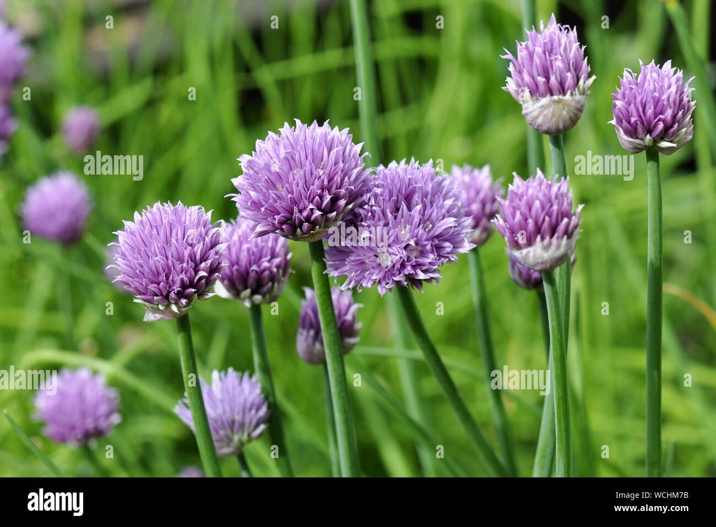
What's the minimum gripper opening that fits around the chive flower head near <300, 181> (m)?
0.033 m
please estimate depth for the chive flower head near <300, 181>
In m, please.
0.255 m
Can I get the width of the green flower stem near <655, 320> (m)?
0.004 m
